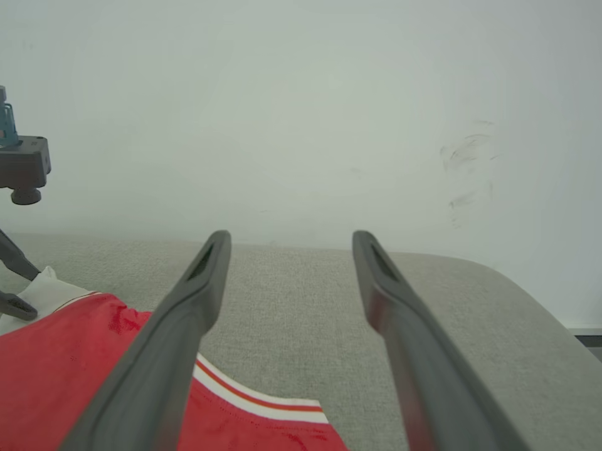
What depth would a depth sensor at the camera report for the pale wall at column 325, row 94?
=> It's roughly 49.6 centimeters from the lens.
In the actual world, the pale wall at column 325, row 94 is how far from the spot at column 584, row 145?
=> My estimate is 48.1 centimeters.
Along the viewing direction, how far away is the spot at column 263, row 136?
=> Estimated at 52.1 centimeters.
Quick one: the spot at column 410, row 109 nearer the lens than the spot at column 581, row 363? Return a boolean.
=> False
